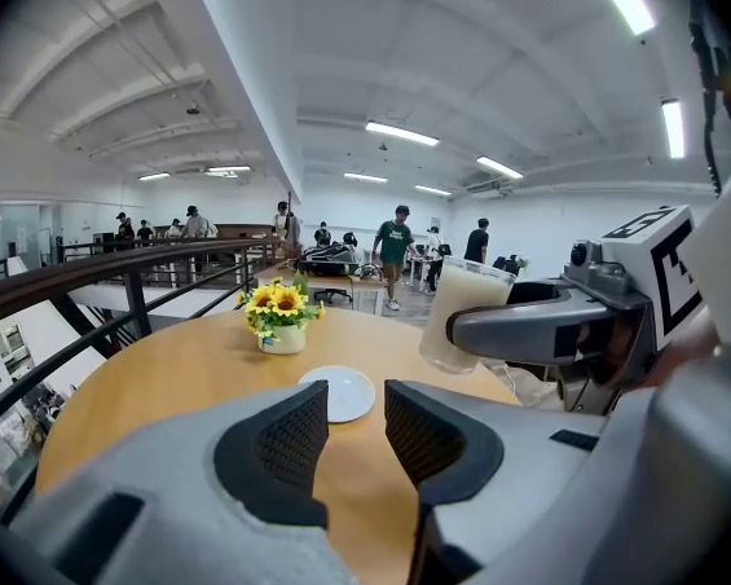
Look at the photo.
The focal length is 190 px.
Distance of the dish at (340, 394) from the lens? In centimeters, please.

Maybe 34.9 centimeters.

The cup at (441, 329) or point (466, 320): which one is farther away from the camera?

The cup at (441, 329) is further.

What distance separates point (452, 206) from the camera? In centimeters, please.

Around 630.5 centimeters.

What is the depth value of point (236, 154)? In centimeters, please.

Its depth is about 380.1 centimeters.

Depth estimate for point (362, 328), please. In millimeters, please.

668 millimeters, roughly.

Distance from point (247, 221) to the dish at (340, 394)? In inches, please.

Looks like 249.9 inches.

